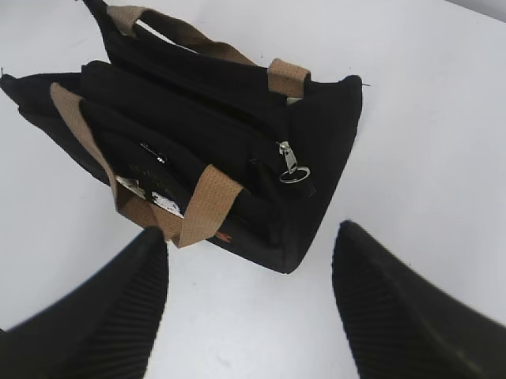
**Question:** How far is the zipper seen at 289,161 from the end of the gripper fingers? Measure in m.
**Answer:** 0.141m

